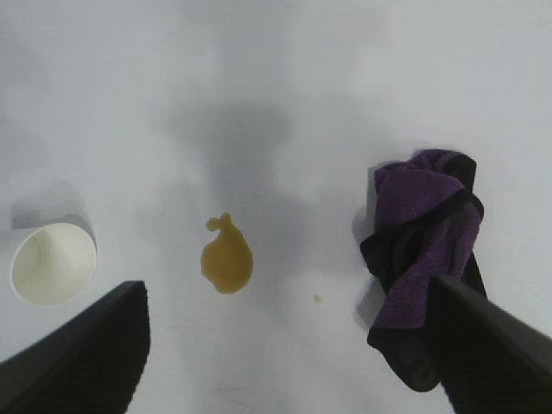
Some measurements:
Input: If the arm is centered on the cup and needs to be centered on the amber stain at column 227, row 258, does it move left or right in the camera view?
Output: Right.
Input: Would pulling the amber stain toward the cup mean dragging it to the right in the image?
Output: No.
